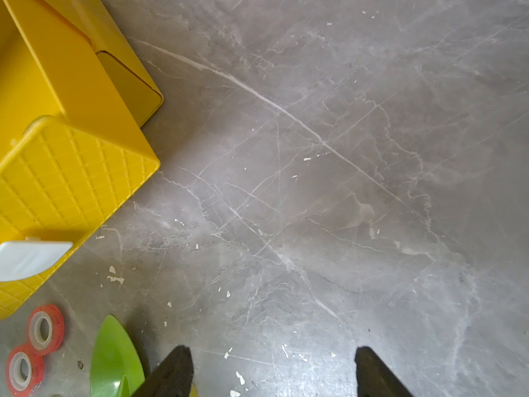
How far ahead, along the approach direction, is the red tape roll at pixel [46, 314] from the gripper fingers?
Around 14.4cm
Checking alignment with the red tape roll at pixel [46, 314]: does the arm go left or right?
Left
